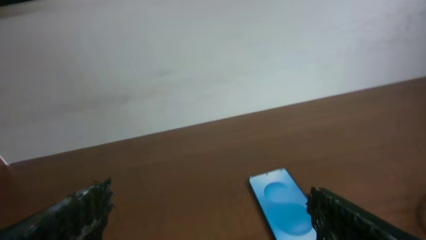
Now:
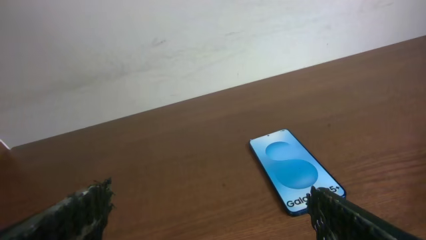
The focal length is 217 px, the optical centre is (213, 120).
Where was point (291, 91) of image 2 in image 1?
[289, 126]
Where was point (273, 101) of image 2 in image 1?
[271, 136]
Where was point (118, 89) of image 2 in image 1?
[121, 113]
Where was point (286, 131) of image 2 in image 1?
[284, 170]
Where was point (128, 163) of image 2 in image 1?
[127, 192]
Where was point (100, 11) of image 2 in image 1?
[110, 40]
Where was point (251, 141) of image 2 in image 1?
[251, 179]
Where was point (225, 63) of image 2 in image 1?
[227, 93]
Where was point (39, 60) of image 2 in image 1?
[46, 82]
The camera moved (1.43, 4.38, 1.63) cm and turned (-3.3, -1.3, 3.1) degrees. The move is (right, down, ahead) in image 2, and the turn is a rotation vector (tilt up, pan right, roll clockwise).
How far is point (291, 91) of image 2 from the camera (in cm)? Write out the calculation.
In image 1: (289, 126)
Lens distortion: small
With the camera's turn undone = (289, 126) rotated by (3.3, 1.3, -3.1) degrees = (294, 109)
Disparity in y = 109 - 91 = 18 px
Pixels from centre = 109 - 120 = -11 px
Depth = (focal length * move down - pixels from centre * move ahead) / disparity = (217 * 4.38 - (-11) * 1.63) / 18 = (950.46 - (-17.93)) / 18 = 968.39 / 18 = 53.8 cm
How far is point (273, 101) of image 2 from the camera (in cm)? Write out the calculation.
In image 1: (271, 136)
Lens distortion: small
With the camera's turn undone = (271, 136) rotated by (3.3, 1.3, -3.1) degrees = (277, 120)
Disparity in y = 120 - 101 = 19 px
Pixels from centre = 120 - 120 = 0 px
Depth = (focal length * move down - pixels from centre * move ahead) / disparity = (217 * 4.38 - 0 * 1.63) / 19 = (950.46 - 0) / 19 = 950.46 / 19 = 50.0 cm
